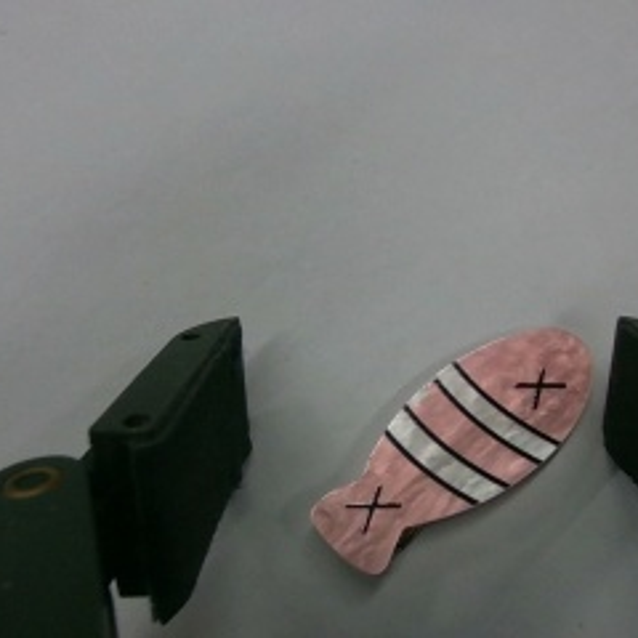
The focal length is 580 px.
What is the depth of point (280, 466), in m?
0.104
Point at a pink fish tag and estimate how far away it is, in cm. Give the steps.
Pixel: (485, 424)
Opposite edges: (330, 546), (583, 343)
Size in the image = √((583 - 330)² + (546 - 343)²) = 324 px
Real size ≈ 5.9 cm
Depth = focal length · real size / size in the image = 580 · 5.9 / 324 = 10.6 cm
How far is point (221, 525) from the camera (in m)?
0.100
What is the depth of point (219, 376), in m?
0.080
